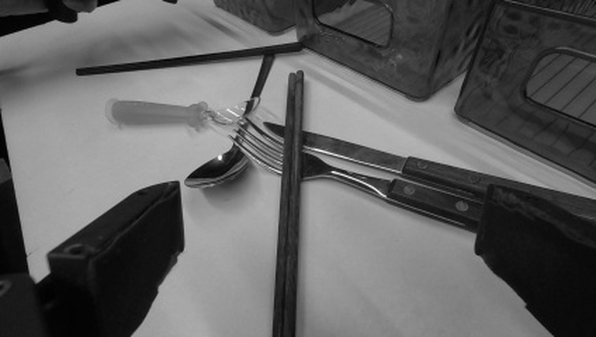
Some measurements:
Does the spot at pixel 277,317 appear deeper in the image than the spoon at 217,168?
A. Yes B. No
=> B
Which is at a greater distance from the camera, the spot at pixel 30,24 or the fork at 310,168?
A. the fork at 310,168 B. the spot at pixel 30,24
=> B
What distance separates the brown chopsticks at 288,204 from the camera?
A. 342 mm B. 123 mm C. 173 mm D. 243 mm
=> C
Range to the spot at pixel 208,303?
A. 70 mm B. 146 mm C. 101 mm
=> B
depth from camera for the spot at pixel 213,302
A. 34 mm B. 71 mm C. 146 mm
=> C
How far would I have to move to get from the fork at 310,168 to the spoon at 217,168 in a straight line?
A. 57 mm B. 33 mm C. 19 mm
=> A
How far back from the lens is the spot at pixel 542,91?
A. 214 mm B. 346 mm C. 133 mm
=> A
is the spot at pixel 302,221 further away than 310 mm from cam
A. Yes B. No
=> B
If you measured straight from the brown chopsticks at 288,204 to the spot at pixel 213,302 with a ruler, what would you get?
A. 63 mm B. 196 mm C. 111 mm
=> A
